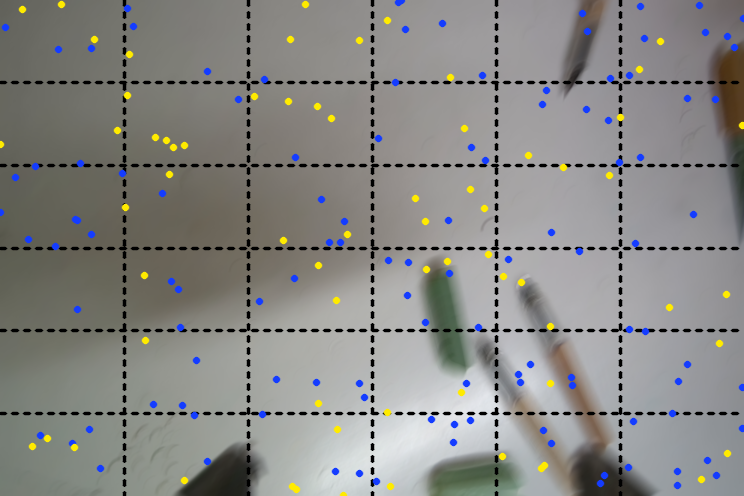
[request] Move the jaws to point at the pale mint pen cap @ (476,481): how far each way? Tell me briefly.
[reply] 3.9 cm right and 10.8 cm down, roughly.
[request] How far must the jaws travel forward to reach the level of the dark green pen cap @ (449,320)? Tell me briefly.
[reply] 10.2 cm more.
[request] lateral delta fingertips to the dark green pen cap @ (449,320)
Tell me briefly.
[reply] For the dark green pen cap @ (449,320): 2.2 cm right.
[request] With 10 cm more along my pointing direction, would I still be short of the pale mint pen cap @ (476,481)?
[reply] no
